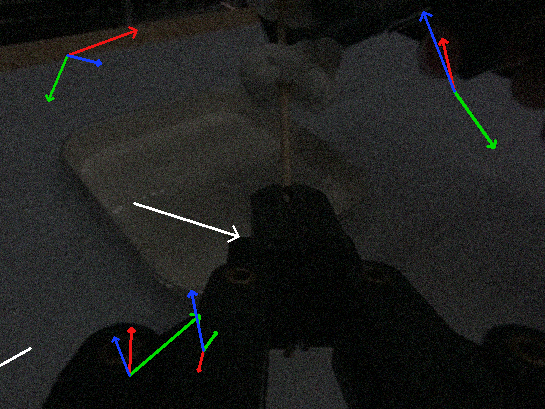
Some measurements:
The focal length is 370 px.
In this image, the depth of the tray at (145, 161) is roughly 24.1 centimetres.
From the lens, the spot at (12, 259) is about 17.6 centimetres away.
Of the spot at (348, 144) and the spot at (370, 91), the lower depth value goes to the spot at (348, 144).
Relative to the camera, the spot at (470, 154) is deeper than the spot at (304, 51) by 20.2 centimetres.
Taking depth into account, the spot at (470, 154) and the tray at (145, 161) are 26.2 centimetres apart.
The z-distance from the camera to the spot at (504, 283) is 22.1 centimetres.
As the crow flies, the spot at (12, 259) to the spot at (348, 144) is 23.8 centimetres.
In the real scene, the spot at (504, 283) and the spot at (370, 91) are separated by 22.3 centimetres, point to point.
